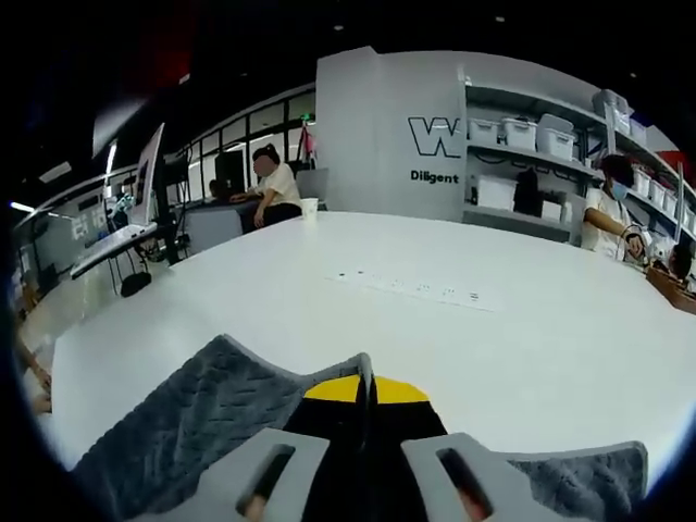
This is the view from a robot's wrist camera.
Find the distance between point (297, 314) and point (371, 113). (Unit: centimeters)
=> 257.8 cm.
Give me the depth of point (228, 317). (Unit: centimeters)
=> 28.3 cm.
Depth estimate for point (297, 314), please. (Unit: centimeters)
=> 29.4 cm.
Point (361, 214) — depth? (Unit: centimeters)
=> 94.6 cm.
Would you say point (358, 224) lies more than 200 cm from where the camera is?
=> No.
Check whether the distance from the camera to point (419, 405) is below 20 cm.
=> Yes.
